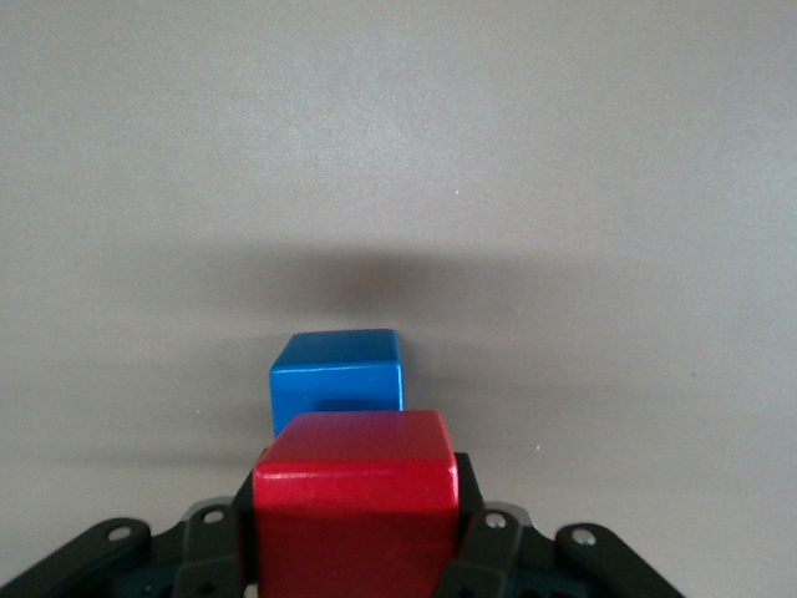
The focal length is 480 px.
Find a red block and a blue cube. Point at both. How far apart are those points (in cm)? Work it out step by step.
Red block: at (358, 501), depth ≈ 11.3 cm
Blue cube: at (346, 370), depth ≈ 18.1 cm
Difference across the image ≈ 2.4 cm
Depth difference = 18.1 − 11.3 = 6.8 cm
Distance = √(difference across the image² + depth difference²) = √(2.4² + 6.8²) = 7.2 cm
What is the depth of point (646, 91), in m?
0.210
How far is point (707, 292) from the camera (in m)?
0.229
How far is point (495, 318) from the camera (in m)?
0.227
